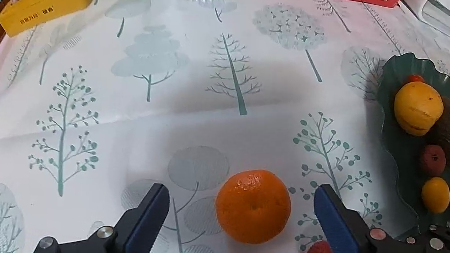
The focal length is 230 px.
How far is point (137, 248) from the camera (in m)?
0.070
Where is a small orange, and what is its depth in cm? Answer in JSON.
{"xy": [253, 203], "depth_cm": 12.0}
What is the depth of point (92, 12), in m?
0.221
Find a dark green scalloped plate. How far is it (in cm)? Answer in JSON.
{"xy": [404, 147], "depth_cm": 17.7}
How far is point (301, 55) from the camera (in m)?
0.219
